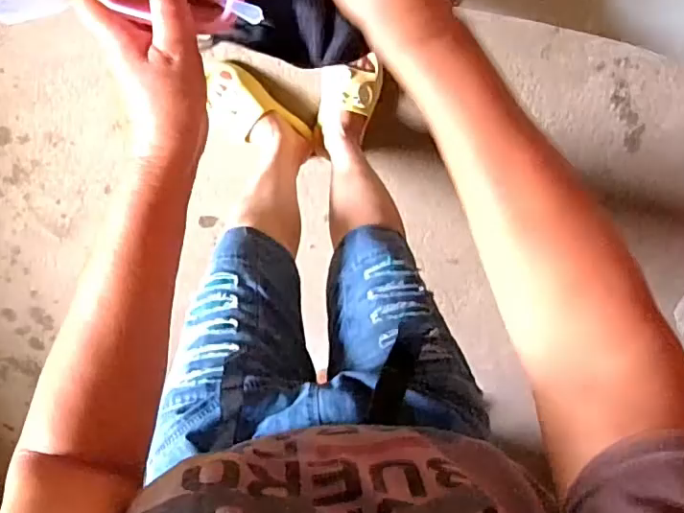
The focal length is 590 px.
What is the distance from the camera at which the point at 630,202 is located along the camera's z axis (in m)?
1.31

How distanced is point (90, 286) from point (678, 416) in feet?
1.08

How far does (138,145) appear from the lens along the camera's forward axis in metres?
0.32

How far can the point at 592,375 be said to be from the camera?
276 millimetres

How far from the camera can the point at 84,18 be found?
0.29 metres

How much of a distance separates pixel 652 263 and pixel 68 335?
4.833 ft

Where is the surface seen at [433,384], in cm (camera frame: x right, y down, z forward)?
(9.5, 12.8, 59.1)

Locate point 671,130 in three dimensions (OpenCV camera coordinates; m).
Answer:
(0.753, -0.297, 1.174)

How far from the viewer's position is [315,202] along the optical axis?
1312 millimetres

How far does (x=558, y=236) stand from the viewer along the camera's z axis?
288 millimetres

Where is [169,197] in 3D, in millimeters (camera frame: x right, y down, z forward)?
(-97, -35, 325)

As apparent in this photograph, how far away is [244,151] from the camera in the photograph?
3.715 ft

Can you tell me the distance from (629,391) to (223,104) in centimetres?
95.1

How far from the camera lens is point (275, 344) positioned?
2.173ft

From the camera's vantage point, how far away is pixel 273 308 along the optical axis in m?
0.71
